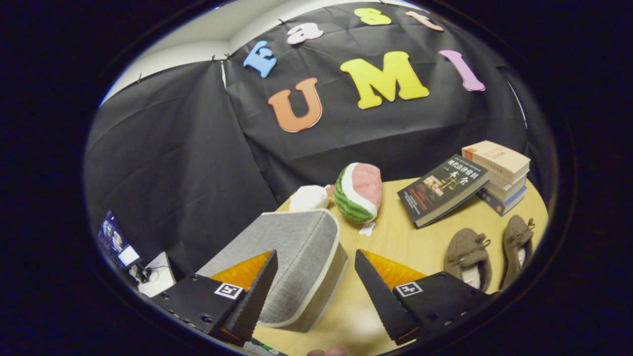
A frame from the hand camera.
Does the grey fabric box located at 291,262 or the wooden table located at 395,237 sit farther from the camera? Reply in plain English. Answer: I think the wooden table.
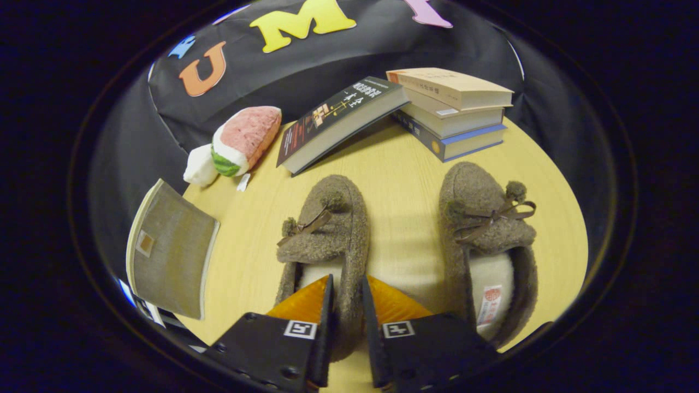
Does the dark-covered book located at 338,123 or the plush watermelon slice located at 243,139 sit farther from the camera? Reply in plain English. Answer: I think the plush watermelon slice.
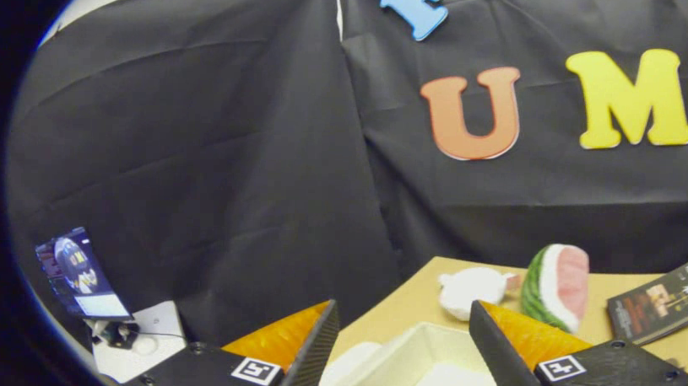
Does pixel 360,255 or pixel 636,168 sit farther from the camera? Reply in plain English. Answer: I think pixel 360,255.
